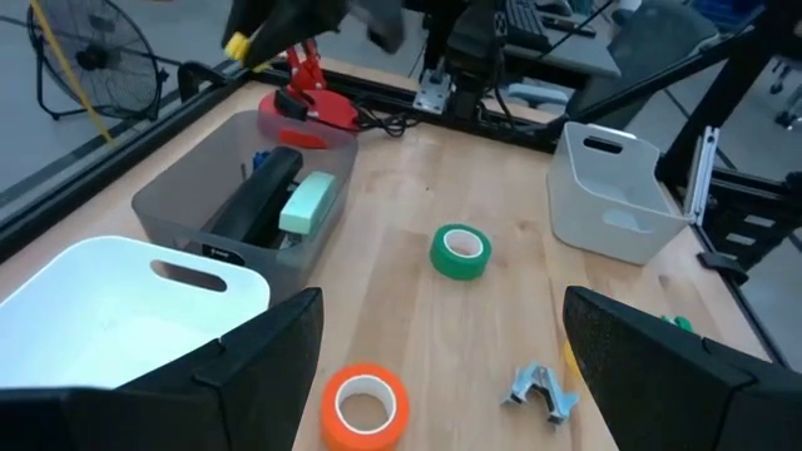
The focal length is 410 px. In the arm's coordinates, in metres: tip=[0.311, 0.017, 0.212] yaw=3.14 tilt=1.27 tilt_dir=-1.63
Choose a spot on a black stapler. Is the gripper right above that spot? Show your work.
Black stapler: at (257, 199)
Going straight down, the gripper lands: below the image
Error right in the image ≈ -0.123 m
Error up in the image ≈ 0.247 m
Image right, in the arm's axes = (cos(yaw), sin(yaw)) = (cos(3.14), sin(3.14)) = (-1.000, 0.002)
Image up, in the arm's axes = (-sin(yaw), cos(yaw)) = (-0.002, -1.000)
Move = error right * image right + error up * image up = -0.123 * (-1.000, 0.002) + 0.247 * (-0.002, -1.000) = (0.123, -0.247) m
Goal = tip + move = (0.311, 0.017) + (0.123, -0.247) = (0.434, -0.230) m
Distance to move = sqrt(0.123^2 + (-0.247)^2) = 0.276 m
Lined up (within 0.02 m)? 0.276 >= 0.02, so no
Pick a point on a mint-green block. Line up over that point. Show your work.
Mint-green block: at (307, 204)
Going straight down, the gripper lands: below the image
Error right in the image ≈ -0.075 m
Error up in the image ≈ 0.240 m
Image right, in the arm's axes = (cos(yaw), sin(yaw)) = (cos(3.14), sin(3.14)) = (-1.000, 0.002)
Image up, in the arm's axes = (-sin(yaw), cos(yaw)) = (-0.002, -1.000)
Move = error right * image right + error up * image up = -0.075 * (-1.000, 0.002) + 0.240 * (-0.002, -1.000) = (0.075, -0.240) m
Goal = tip + move = (0.311, 0.017) + (0.075, -0.240) = (0.386, -0.223) m
Distance to move = sqrt(0.075^2 + (-0.240)^2) = 0.251 m
Already lined up (within 0.02 m)? 0.251 >= 0.02, so no
